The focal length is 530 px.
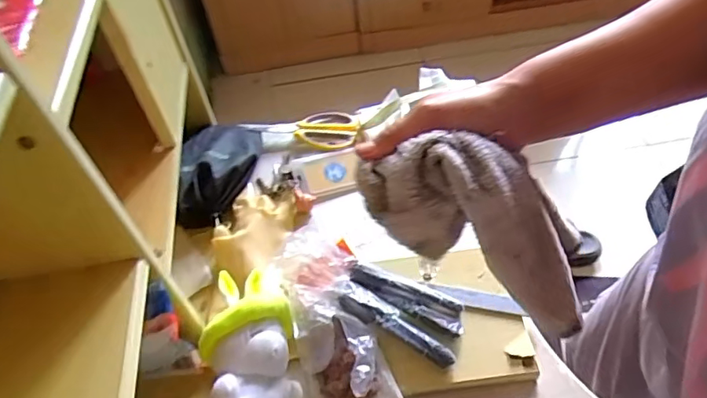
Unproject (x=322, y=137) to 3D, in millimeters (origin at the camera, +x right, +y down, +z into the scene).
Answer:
(-50, -99, 851)

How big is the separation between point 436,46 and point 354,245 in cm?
163.7

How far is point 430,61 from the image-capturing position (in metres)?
2.235

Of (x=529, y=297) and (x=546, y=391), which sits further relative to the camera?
(x=546, y=391)

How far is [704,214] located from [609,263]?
4.513 feet

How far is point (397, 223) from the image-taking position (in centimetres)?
37.1

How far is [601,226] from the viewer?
1.451m

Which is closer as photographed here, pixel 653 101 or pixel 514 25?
pixel 653 101

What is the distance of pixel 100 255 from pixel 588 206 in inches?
51.68

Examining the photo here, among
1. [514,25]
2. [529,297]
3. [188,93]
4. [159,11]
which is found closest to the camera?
[529,297]

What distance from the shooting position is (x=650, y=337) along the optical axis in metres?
0.551

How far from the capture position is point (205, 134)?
83.2cm

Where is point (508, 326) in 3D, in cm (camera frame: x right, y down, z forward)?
(18.1, 14.9, 61.5)

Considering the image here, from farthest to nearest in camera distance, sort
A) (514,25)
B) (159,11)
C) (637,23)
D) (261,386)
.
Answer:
(514,25)
(159,11)
(261,386)
(637,23)

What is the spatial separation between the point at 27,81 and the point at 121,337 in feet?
0.730

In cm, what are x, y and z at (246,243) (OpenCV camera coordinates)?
(-14.4, 6.0, 70.8)

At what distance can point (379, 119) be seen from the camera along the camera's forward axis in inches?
32.84

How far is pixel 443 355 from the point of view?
587mm

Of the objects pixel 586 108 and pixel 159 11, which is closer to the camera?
pixel 586 108

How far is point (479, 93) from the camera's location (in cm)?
37.9

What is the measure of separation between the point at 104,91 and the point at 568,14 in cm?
212.2

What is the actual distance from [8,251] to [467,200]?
1.318ft

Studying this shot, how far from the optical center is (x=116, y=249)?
0.521 meters
